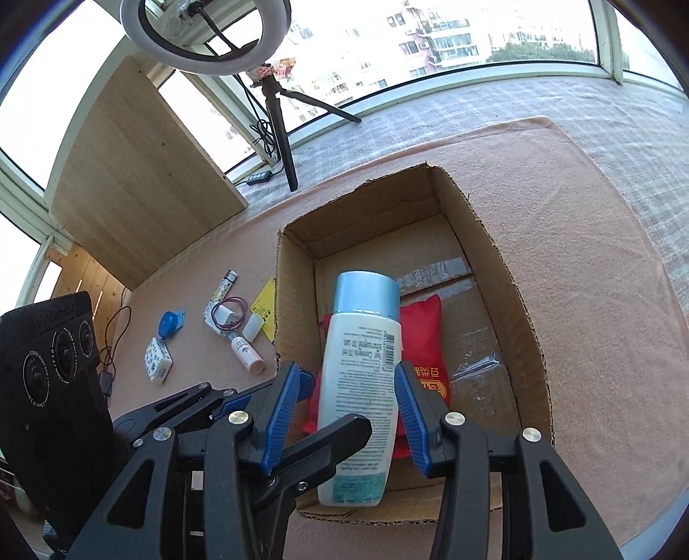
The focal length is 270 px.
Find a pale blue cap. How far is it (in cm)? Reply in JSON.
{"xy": [367, 294], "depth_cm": 15.7}
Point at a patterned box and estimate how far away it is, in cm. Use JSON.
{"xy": [156, 360], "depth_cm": 35.0}
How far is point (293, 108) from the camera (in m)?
0.428
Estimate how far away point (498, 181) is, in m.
0.240
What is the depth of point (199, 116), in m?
0.395
